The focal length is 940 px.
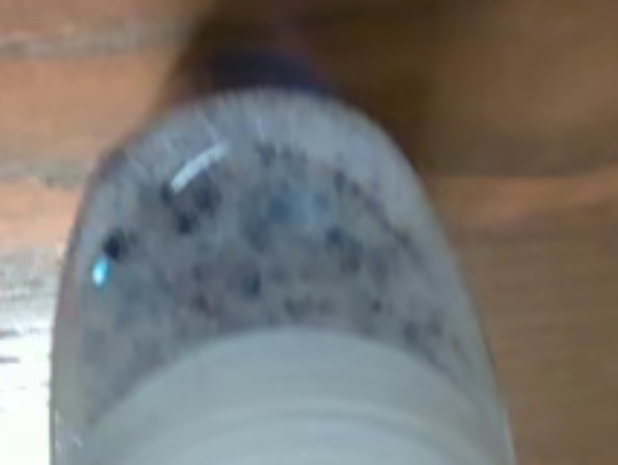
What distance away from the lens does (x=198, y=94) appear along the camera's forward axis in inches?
7.30

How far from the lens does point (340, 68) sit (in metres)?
0.186

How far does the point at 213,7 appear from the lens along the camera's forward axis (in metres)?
0.182

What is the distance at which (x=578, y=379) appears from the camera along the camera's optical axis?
20.5cm

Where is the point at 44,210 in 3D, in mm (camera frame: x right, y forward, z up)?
(-53, 188, 4)

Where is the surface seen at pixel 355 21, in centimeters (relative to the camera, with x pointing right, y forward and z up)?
(0.9, 18.4, 4.1)

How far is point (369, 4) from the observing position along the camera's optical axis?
184 mm

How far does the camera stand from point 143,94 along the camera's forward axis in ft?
0.605

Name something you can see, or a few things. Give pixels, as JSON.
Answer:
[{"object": "bottle", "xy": [265, 382]}]

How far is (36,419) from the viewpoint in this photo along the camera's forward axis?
0.650ft

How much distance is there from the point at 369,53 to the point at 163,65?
40 mm

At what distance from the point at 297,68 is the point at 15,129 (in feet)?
0.185

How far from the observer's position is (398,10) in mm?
184

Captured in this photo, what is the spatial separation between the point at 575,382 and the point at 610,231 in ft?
0.111
